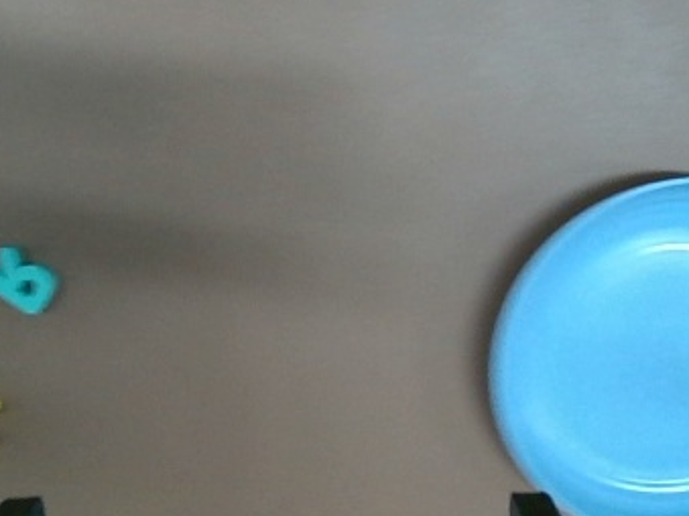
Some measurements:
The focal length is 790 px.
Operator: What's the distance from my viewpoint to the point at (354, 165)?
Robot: Roughly 16.1 in
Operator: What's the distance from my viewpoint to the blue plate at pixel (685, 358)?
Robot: Roughly 16.7 in
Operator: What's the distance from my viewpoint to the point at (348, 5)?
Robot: Roughly 15.3 in
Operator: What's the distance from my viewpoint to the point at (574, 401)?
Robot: Roughly 16.9 in
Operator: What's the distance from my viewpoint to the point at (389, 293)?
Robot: Roughly 16.6 in
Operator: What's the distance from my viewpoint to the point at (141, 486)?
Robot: Roughly 17.7 in
